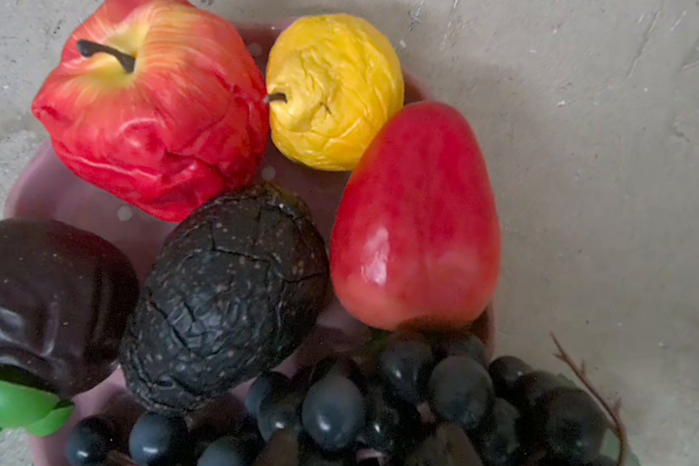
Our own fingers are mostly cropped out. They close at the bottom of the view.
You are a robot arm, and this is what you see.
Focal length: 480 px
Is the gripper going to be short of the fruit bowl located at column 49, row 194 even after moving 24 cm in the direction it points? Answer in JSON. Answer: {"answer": false}
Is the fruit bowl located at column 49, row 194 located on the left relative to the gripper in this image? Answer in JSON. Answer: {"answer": true}
